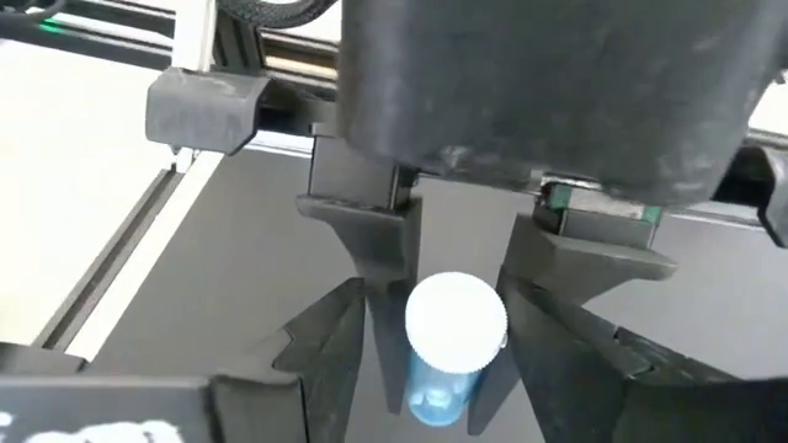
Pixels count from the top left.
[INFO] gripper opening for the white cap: 2.5 cm
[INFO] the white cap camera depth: 10.3 cm
